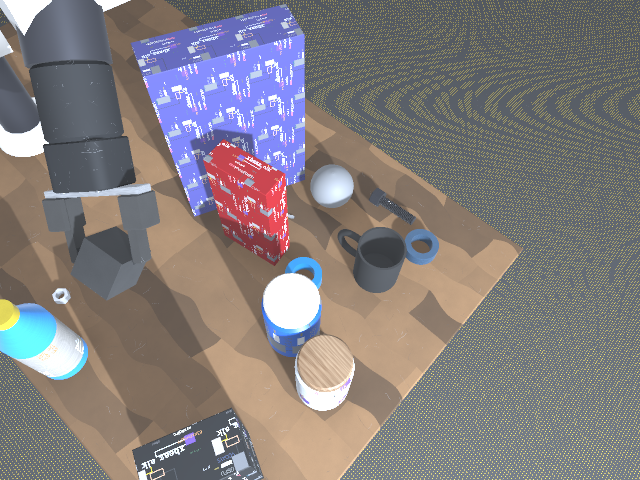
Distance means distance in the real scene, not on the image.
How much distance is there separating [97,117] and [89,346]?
0.406m

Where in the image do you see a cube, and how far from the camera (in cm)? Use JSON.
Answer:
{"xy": [107, 263], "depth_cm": 40.3}

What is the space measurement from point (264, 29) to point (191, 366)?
0.433 meters

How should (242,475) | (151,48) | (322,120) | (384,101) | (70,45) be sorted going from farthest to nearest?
(384,101) → (322,120) → (151,48) → (242,475) → (70,45)

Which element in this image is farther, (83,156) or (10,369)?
(10,369)

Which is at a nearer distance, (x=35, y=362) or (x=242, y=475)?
(x=242, y=475)

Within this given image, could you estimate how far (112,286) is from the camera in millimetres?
408

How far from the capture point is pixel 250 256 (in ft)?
2.446

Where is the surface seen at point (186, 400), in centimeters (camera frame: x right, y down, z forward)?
(-17.2, 20.7, 64.3)

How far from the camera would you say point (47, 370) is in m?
0.612

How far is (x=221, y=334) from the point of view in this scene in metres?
0.686

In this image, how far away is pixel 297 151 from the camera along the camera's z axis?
2.444 ft

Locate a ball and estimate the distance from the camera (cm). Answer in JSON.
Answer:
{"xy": [332, 186], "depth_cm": 73.7}

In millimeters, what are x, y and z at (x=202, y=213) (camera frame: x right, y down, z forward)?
(-183, -41, 778)

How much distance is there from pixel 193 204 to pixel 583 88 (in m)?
2.044

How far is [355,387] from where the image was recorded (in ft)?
2.152

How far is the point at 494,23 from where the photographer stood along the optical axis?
7.768ft

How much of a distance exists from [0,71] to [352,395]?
2.202 feet

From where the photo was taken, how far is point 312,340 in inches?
22.46
